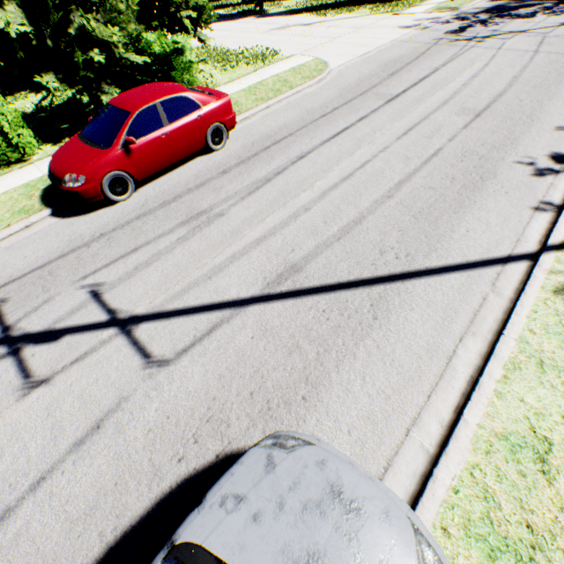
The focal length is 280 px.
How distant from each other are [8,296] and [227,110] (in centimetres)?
665

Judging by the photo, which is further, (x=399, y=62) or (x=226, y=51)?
(x=226, y=51)

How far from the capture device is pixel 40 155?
29.8 ft

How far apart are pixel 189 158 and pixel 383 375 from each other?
7588 millimetres

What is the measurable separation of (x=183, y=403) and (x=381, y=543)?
2.59 m

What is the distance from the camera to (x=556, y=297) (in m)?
4.00

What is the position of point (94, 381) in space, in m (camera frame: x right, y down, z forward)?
(-2.61, 1.38, 3.93)

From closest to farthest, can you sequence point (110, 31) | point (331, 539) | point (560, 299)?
1. point (331, 539)
2. point (560, 299)
3. point (110, 31)

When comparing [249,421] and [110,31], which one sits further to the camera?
[110,31]

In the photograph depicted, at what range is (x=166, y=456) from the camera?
128 inches

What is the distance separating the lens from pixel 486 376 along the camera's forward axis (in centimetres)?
340

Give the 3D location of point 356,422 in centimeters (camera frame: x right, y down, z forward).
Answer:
(87, 165, 331)

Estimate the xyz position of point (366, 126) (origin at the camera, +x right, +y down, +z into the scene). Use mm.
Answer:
(2469, -4563, 8273)

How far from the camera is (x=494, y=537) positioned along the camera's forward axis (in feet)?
8.27

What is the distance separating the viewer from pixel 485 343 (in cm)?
379

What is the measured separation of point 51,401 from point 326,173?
21.9 feet

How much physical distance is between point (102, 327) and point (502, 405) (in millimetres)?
5558

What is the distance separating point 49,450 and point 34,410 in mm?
673

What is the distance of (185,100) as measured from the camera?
6.99m

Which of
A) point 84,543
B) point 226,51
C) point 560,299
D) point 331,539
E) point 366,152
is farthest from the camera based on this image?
point 226,51

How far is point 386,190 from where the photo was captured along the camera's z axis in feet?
20.2

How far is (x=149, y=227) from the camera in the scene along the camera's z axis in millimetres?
6082

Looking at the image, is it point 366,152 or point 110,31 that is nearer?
point 366,152
